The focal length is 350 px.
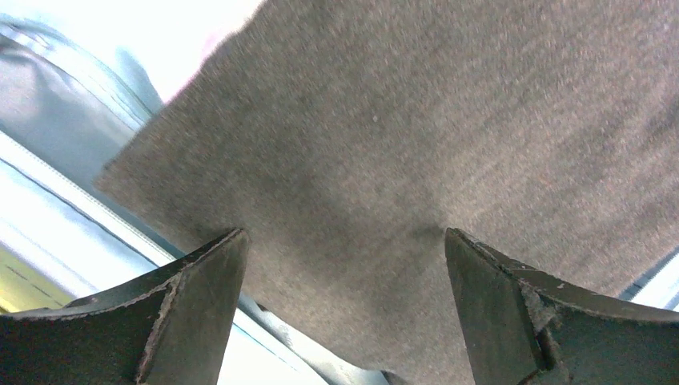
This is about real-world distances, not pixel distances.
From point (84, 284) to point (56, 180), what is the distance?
45mm

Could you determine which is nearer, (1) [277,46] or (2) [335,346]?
(1) [277,46]

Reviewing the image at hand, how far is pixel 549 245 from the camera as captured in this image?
155 millimetres

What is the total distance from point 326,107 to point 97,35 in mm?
176

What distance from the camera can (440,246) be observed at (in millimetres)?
153

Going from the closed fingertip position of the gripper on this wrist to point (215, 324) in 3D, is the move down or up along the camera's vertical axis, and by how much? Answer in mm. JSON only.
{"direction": "down", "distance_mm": 24}

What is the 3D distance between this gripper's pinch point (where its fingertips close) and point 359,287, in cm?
2.4

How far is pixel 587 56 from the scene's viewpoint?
0.425ft

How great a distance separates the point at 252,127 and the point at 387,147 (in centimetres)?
5.3

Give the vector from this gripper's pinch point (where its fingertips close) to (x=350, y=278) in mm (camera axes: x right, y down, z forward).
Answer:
(2, 19, 3)

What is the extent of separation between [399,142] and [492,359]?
0.265ft

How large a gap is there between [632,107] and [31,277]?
9.81 inches

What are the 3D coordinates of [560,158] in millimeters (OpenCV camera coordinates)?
(88, -14, 141)

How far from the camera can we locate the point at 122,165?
131 mm

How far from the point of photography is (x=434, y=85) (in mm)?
131

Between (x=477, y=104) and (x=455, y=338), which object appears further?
(x=455, y=338)

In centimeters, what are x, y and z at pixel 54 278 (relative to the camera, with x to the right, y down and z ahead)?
(-12.0, 3.5, 14.1)

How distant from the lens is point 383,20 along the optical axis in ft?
0.401

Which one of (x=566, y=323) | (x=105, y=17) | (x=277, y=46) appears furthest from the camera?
(x=105, y=17)

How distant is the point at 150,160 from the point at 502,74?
13.8cm

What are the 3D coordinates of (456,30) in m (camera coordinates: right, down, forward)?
(0.040, -0.059, 0.124)

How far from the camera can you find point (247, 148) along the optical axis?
13.4 cm

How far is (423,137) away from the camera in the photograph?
0.136m

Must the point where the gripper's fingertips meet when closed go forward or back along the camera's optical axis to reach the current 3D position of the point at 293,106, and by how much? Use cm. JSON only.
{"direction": "back", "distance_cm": 1.9}

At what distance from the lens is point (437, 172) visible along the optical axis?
0.462 ft

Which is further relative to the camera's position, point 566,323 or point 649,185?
point 649,185

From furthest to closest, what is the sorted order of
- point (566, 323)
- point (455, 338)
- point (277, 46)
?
point (455, 338), point (277, 46), point (566, 323)
